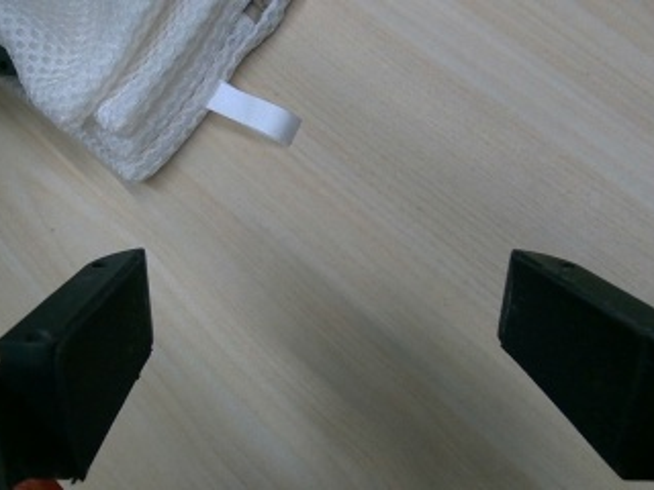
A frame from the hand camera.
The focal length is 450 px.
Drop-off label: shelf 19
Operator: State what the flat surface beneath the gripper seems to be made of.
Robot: Light wood or wood-effect laminate
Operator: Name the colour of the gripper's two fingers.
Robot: The gripper's fingers are black.
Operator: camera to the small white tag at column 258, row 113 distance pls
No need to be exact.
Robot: Roughly 15 cm.
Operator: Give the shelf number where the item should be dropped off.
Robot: Shelf 19
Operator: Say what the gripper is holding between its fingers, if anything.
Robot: Nothing
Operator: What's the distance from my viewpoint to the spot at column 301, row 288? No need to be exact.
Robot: Approximately 14 cm.
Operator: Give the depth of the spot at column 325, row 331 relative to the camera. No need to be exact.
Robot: 14 cm.
